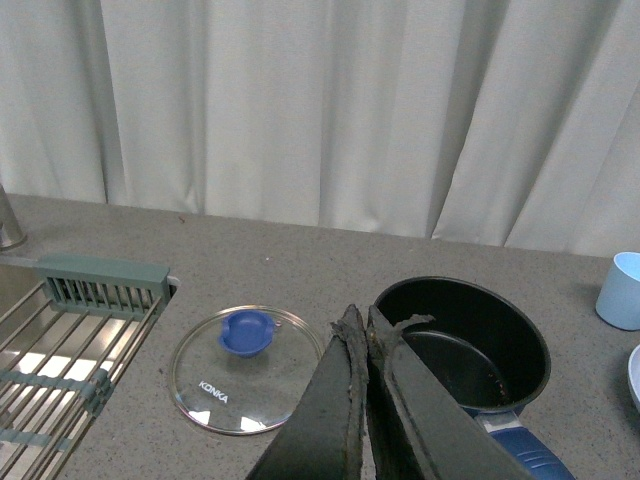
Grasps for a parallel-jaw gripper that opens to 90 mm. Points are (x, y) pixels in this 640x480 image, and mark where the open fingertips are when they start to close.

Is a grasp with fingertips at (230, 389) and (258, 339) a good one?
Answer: No

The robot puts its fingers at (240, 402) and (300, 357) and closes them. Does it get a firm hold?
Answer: No

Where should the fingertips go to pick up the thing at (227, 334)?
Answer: [[210, 354], [284, 347]]

